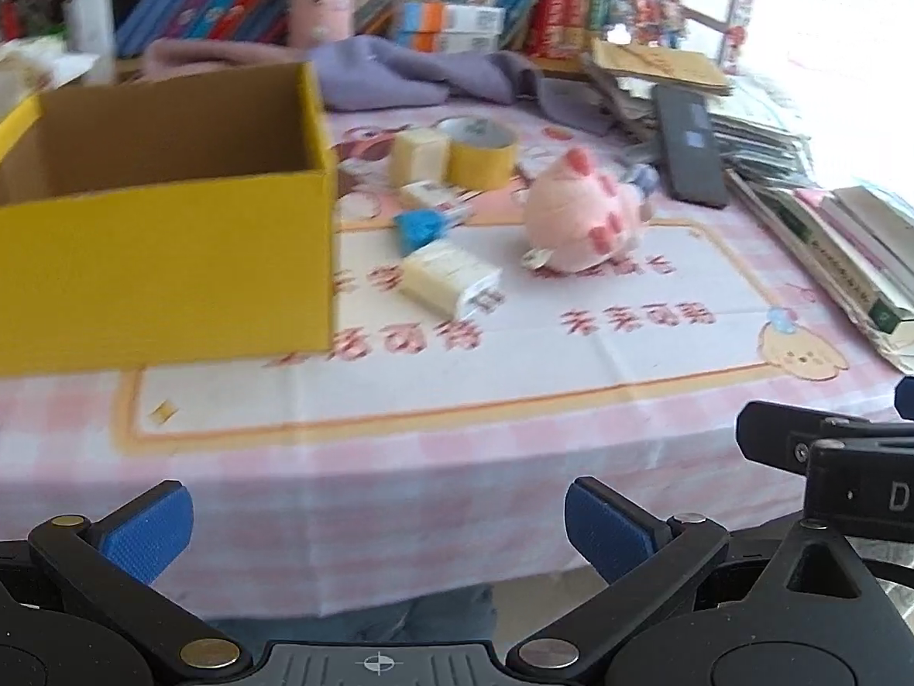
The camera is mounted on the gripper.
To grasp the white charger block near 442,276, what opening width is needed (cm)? 5.8 cm
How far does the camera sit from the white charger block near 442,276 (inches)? 14.7 in
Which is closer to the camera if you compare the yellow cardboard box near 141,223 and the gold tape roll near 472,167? the yellow cardboard box
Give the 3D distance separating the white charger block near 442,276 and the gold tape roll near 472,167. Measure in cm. 18.3 cm
